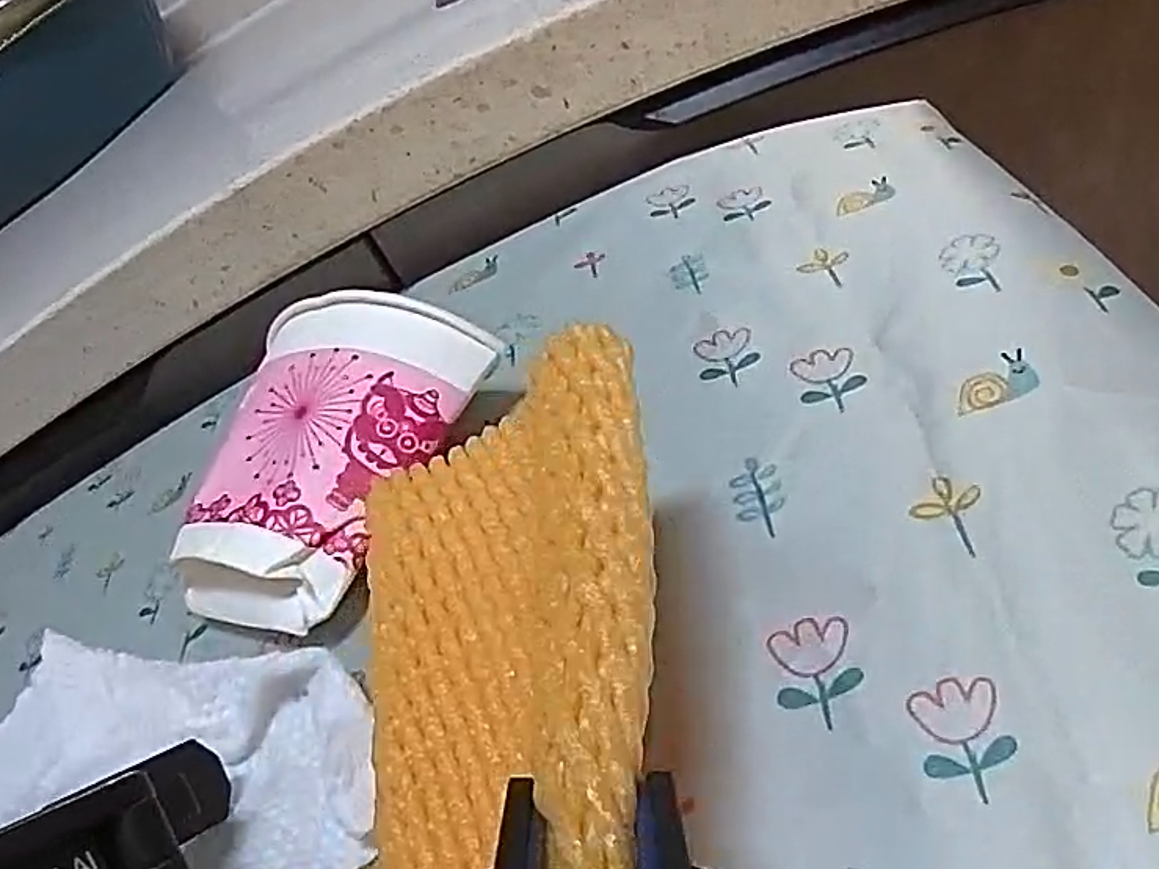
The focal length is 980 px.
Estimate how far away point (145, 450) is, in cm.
36.5
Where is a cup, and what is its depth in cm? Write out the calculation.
Position in the image: (363, 383)
Opposite edges: (209, 620), (410, 298)
Apparent size = √((410 − 209)² + (620 − 298)²) = 380 px
Actual size ≈ 10.0 cm
Distance = focal length × actual size / apparent size = 980 × 10.0 / 380 = 25.8 cm
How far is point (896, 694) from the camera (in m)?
0.159
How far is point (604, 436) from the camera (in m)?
0.150
